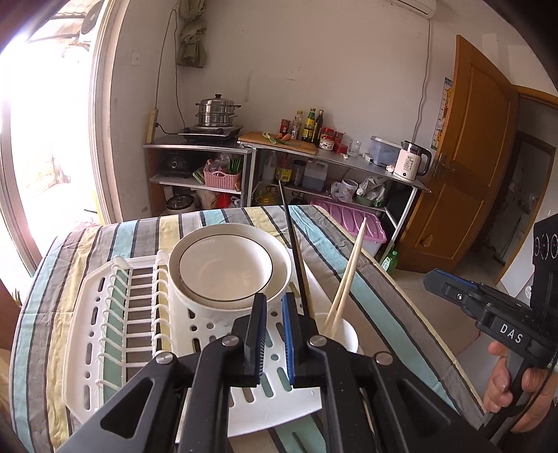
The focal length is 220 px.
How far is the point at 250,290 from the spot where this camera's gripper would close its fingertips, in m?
0.122

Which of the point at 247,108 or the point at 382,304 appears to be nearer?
the point at 382,304

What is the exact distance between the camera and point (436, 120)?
3.751ft

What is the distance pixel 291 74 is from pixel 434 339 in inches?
64.88

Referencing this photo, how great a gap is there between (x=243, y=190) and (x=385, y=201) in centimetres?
107.6

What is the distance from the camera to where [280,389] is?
204 mm

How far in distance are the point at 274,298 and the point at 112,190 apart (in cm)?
130.9

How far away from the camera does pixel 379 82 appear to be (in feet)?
3.542

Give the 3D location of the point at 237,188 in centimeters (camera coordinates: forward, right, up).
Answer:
(125.0, -23.6, 33.5)

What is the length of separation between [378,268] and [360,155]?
4.252ft

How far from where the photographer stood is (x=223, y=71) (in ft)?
3.862

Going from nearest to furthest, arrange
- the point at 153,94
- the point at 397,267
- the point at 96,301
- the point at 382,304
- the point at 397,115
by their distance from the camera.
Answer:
the point at 96,301 < the point at 382,304 < the point at 153,94 < the point at 397,115 < the point at 397,267

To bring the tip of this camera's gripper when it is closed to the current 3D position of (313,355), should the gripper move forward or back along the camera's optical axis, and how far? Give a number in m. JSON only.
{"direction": "back", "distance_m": 0.057}

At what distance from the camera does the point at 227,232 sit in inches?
12.15

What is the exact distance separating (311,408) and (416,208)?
1.475 metres

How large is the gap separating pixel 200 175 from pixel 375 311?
1291 mm

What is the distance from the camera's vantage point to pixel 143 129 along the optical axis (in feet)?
3.358

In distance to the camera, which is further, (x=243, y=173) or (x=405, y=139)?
(x=405, y=139)

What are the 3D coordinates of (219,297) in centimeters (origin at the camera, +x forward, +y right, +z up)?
(23.0, -6.4, -6.0)

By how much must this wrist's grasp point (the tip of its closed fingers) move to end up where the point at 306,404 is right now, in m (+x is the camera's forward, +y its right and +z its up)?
(0.056, 0.033, -0.143)

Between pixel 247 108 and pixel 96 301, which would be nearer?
pixel 96 301

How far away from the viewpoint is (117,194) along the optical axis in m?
1.010

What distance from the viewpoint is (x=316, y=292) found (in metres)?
0.327

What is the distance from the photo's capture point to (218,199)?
1.533 meters

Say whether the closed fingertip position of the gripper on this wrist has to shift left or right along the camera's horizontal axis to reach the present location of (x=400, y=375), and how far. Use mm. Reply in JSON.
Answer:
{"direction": "right", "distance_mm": 43}

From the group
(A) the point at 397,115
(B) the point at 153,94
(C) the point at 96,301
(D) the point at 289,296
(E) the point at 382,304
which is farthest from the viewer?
(A) the point at 397,115

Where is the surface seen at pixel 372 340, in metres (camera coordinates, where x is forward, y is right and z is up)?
(0.279, 0.147, -0.147)
